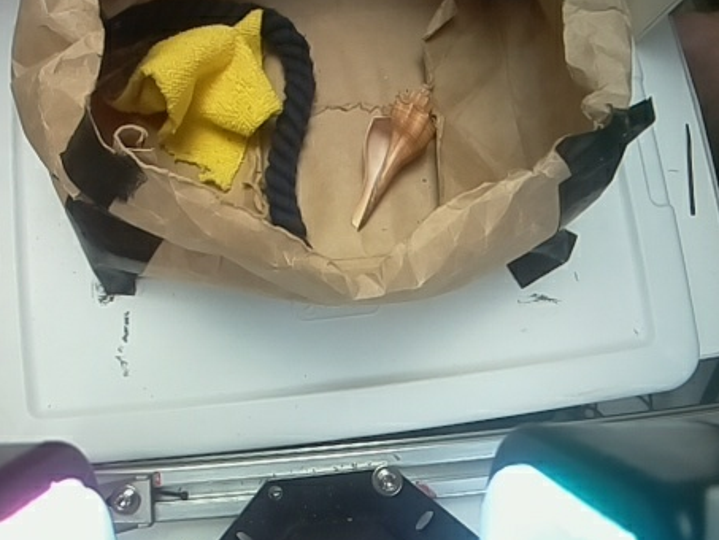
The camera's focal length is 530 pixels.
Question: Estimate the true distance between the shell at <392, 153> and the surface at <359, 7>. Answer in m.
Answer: The shell at <392, 153> and the surface at <359, 7> sit about 0.092 m from each other.

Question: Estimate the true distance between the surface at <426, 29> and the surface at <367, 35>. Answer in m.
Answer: The surface at <426, 29> and the surface at <367, 35> sit about 0.035 m from each other.

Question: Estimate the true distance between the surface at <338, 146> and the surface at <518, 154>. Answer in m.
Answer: The surface at <338, 146> and the surface at <518, 154> sit about 0.098 m from each other.

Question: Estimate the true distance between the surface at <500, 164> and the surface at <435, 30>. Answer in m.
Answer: The surface at <500, 164> and the surface at <435, 30> sit about 0.087 m from each other.

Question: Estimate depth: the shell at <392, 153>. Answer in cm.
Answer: From where the picture was taken, the shell at <392, 153> is about 29.3 cm away.

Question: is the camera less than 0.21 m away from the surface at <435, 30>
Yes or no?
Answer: no

